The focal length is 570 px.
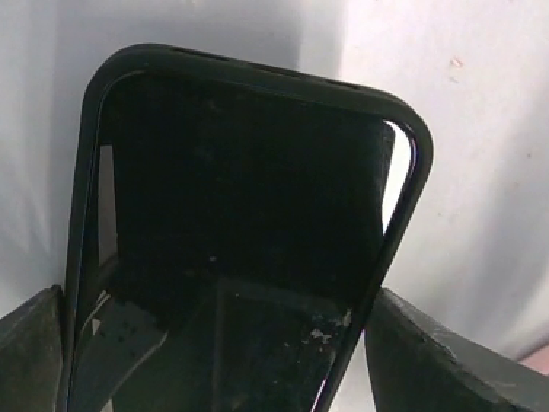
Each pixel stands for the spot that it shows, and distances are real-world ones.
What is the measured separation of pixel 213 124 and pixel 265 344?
59 mm

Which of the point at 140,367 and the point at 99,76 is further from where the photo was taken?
the point at 140,367

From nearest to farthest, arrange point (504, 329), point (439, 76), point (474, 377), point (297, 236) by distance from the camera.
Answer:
point (474, 377) < point (297, 236) < point (439, 76) < point (504, 329)

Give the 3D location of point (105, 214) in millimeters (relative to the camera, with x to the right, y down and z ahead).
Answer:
(-37, 2, 123)

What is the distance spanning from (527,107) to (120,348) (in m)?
0.15

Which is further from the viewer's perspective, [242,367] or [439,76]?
[439,76]

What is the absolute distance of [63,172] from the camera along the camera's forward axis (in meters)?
0.13

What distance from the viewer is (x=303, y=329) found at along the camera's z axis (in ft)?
0.47

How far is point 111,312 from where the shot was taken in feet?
0.44

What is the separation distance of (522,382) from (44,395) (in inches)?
3.65

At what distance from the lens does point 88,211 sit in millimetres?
122

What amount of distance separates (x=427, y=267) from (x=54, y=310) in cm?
13.7

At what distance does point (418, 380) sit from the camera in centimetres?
10.4

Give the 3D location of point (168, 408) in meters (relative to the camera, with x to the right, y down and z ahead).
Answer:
(-0.029, 0.055, 0.149)

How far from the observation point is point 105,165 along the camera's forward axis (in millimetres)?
118

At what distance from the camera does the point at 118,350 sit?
138 mm

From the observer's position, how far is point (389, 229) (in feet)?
0.45

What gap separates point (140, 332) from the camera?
0.14m

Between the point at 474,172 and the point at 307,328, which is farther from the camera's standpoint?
the point at 474,172

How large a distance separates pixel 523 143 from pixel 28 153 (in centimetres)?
16.4

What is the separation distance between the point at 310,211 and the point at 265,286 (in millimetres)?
22

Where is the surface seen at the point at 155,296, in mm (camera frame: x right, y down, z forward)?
(-29, 22, 133)

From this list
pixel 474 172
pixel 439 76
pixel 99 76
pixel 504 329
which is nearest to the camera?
pixel 99 76
